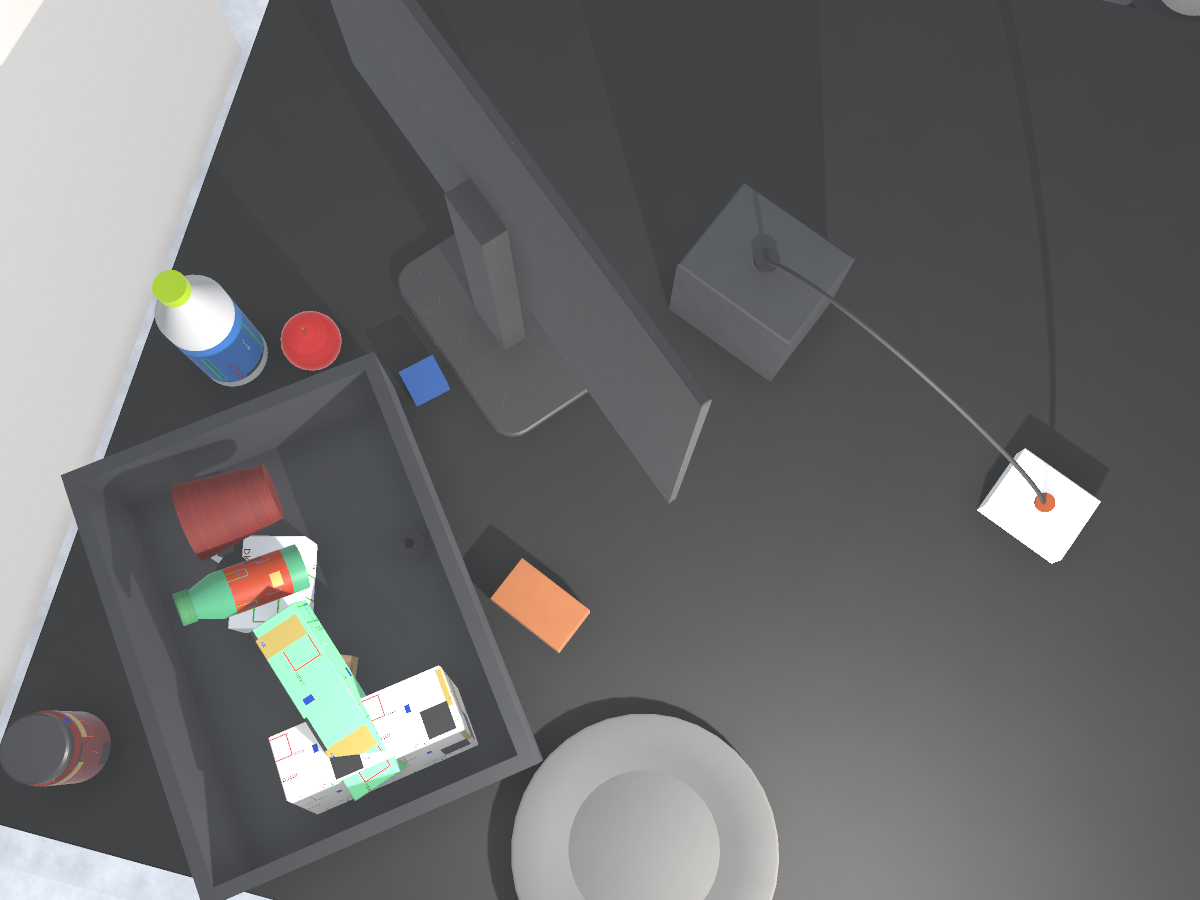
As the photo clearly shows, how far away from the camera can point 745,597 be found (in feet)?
3.839

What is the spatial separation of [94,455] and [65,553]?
0.153m

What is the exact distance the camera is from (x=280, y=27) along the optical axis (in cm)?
130.9

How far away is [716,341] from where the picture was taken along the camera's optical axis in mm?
1224

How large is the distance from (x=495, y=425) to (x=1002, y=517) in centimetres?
50.8

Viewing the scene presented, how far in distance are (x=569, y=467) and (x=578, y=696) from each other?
8.91 inches

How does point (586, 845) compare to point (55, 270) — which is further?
point (55, 270)

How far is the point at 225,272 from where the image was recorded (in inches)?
48.96

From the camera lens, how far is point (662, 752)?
112.6 centimetres

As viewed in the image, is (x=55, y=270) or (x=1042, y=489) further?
(x=55, y=270)

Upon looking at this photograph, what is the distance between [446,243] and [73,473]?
1.406 ft

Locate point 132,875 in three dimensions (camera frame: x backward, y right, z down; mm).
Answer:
(-1675, -658, 599)

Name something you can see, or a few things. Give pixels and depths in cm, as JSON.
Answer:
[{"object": "bottle", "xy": [208, 327], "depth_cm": 107.7}]

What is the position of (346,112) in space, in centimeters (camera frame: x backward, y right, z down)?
(-128.7, -27.4, -36.5)

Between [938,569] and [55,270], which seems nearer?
[938,569]

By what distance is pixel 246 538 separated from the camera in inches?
44.12

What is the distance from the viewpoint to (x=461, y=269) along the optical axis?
1.236 m

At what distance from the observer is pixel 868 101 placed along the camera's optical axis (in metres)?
1.294
